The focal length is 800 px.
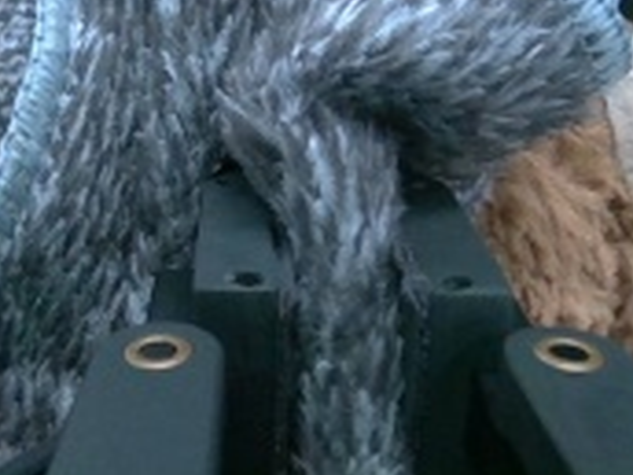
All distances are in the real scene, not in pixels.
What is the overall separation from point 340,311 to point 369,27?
32mm

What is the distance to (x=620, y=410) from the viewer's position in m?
0.069

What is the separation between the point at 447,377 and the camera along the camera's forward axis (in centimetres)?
8.1

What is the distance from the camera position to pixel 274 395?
0.270ft

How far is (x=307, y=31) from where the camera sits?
93mm

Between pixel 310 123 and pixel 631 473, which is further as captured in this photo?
pixel 310 123

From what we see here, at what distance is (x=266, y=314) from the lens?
0.263ft

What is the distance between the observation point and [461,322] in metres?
0.081

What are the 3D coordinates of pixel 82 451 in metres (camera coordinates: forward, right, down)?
(0.061, -0.018, 0.017)

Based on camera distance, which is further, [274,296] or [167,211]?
[167,211]

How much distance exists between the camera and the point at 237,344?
3.18 inches

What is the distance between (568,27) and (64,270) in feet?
0.217

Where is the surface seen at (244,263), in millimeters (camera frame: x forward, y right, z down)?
(84, -8, 3)

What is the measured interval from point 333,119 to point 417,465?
39 mm

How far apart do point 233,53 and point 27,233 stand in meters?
0.034

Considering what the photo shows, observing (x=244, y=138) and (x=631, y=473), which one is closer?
(x=631, y=473)

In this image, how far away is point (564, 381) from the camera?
0.237 feet

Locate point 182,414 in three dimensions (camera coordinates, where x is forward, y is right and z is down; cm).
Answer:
(6.6, -1.1, 1.5)

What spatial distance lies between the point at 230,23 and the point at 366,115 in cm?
2.2

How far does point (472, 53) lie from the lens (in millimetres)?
91
